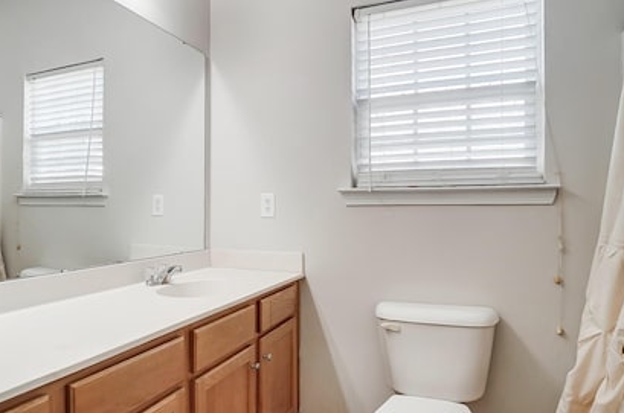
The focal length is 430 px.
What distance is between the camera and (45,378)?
747 millimetres

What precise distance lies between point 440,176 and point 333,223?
506mm

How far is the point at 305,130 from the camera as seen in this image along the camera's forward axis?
2.09m

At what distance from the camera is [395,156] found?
2.00 meters

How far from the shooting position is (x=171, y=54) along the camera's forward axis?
2015mm

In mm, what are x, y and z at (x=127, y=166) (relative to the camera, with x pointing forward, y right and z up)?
(1760, -797, 169)

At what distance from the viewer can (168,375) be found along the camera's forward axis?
44.2 inches

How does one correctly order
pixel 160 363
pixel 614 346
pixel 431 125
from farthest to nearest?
pixel 431 125
pixel 614 346
pixel 160 363

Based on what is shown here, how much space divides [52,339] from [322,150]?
1.42 m

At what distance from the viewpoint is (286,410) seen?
1923 millimetres

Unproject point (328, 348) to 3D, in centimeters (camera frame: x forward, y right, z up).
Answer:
(205, 7, -69)

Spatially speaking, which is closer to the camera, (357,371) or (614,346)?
(614,346)

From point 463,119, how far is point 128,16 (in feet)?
4.81

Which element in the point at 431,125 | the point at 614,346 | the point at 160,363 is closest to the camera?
the point at 160,363

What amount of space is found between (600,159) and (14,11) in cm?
210

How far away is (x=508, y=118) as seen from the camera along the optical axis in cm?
187

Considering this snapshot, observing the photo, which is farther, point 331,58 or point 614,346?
point 331,58

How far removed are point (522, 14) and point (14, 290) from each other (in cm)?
213

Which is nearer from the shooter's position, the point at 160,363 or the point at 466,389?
the point at 160,363

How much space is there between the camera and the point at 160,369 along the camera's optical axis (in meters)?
1.09

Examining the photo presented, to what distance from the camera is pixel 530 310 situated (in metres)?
1.81

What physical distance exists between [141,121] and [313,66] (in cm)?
85

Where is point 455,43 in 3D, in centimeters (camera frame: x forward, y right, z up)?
(193, 59, 69)
